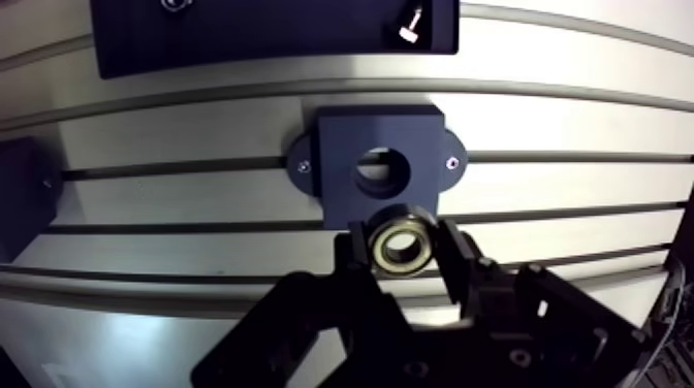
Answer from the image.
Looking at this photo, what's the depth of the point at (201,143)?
The point at (201,143) is at a depth of 255 mm.
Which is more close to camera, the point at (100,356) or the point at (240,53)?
Comparing the point at (100,356) with the point at (240,53), the nearer to the camera is the point at (240,53).
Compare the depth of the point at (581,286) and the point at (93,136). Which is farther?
Depth comparison of the point at (581,286) and the point at (93,136): the farther is the point at (581,286).
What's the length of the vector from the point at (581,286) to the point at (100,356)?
The direct distance between the point at (581,286) and the point at (100,356) works out to 491 mm.
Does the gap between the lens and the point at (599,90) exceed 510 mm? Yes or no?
no
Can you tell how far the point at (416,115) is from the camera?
From the viewpoint of this photo, the point at (416,115) is 225 mm away.
